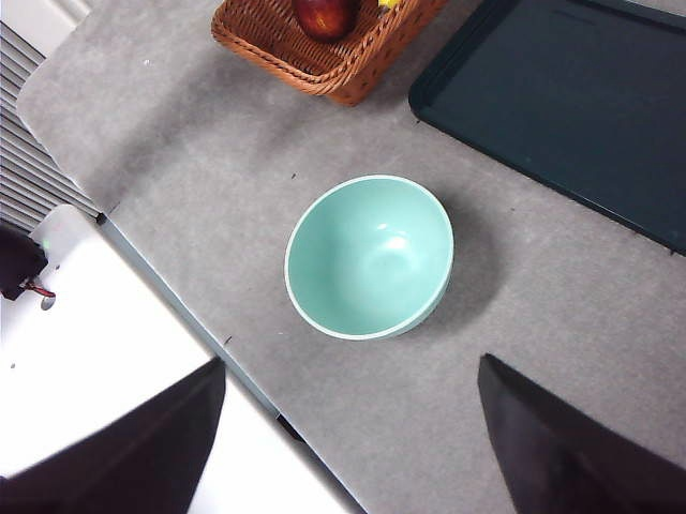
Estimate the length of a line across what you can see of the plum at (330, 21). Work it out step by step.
Actual span: about 5.4 cm
Endpoints: (298, 21), (355, 21)
Span in the image = 355 - 298 = 57 px
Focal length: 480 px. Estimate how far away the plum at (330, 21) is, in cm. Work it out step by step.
Depth = focal length * actual span / span in the image = 480 * 5.4 / 57 = 45.5 cm
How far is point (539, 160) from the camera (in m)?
0.361
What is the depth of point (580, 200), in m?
0.338
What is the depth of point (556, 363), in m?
0.309
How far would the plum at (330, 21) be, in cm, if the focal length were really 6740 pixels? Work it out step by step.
Depth = focal length * actual span / span in the image = 6740 * 5.4 / 57 = 638.5 cm
